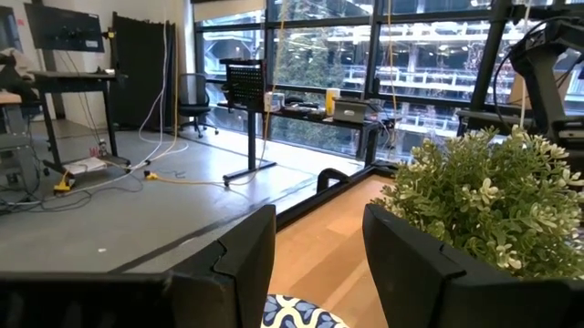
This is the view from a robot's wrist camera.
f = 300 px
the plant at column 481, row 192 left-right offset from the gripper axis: right by 135 millimetres
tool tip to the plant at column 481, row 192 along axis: 113 millimetres
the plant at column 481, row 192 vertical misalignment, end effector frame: down by 42 millimetres
